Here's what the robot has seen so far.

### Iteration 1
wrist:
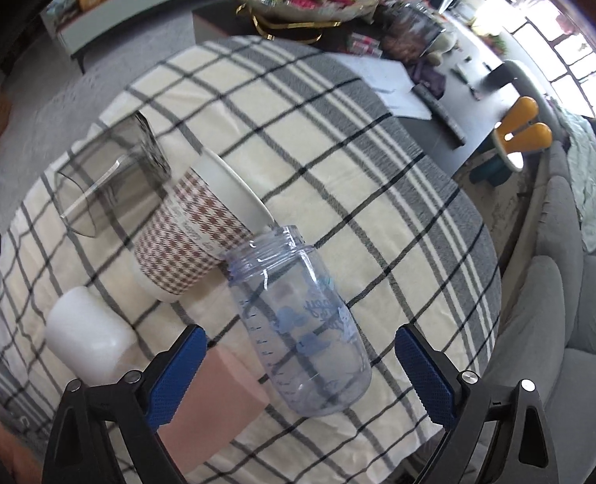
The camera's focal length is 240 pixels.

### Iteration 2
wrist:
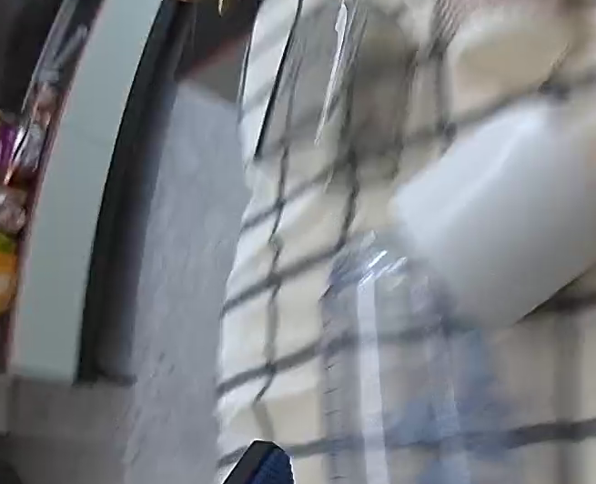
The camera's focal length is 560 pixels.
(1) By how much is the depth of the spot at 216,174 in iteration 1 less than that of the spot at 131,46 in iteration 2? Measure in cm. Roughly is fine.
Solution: 157 cm.
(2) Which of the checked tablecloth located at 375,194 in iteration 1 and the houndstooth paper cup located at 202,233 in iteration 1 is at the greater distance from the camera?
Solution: The checked tablecloth.
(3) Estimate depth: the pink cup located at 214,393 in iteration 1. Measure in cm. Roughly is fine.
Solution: Roughly 12 cm.
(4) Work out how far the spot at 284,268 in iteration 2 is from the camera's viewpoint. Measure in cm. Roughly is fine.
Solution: Roughly 34 cm.
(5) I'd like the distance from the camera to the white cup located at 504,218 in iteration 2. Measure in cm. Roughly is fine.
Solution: Roughly 17 cm.
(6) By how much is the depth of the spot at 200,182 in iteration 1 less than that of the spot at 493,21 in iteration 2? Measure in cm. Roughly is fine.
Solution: 8 cm.
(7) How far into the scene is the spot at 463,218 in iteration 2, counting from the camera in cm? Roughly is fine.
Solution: Roughly 18 cm.
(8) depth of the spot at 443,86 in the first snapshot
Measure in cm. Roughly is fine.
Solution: Roughly 40 cm.
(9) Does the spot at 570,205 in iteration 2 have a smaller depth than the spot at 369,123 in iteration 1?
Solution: Yes.
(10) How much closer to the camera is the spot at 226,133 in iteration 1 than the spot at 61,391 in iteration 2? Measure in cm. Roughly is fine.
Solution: 186 cm.
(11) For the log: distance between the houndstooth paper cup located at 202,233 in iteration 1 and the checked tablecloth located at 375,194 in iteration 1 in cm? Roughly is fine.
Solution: Roughly 16 cm.
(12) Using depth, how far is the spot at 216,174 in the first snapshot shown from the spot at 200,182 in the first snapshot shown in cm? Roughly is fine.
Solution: Roughly 1 cm.
